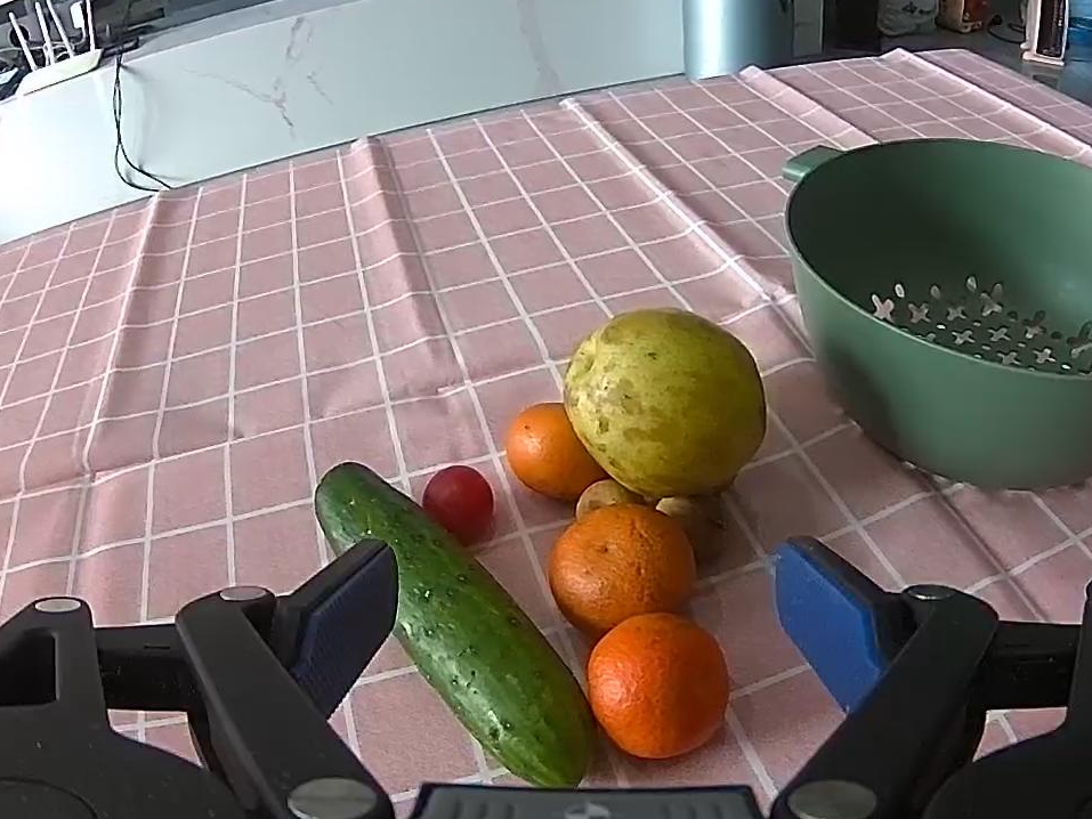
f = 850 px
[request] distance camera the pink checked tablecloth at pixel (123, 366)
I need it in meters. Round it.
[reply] 0.42 m
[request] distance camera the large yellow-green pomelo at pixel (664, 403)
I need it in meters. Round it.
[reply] 0.26 m
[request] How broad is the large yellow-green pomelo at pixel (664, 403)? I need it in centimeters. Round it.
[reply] 6 cm
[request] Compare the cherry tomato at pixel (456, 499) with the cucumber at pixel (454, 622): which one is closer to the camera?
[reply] The cucumber
